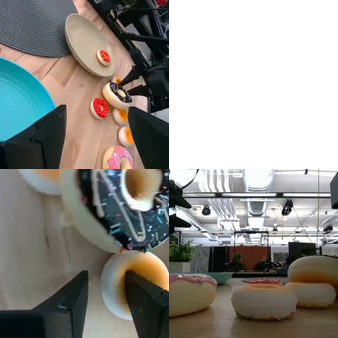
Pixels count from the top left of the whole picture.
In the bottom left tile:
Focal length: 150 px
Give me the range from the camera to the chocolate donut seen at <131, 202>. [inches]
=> Around 3 in.
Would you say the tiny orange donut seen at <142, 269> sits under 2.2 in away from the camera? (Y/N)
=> N.
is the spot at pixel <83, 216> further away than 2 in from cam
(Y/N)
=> Y.
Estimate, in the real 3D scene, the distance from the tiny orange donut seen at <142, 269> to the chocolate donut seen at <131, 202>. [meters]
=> Estimated: 0.05 m.
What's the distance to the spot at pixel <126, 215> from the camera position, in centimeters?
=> Estimated at 7 cm.
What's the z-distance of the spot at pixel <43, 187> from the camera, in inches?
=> 4 in, roughly.
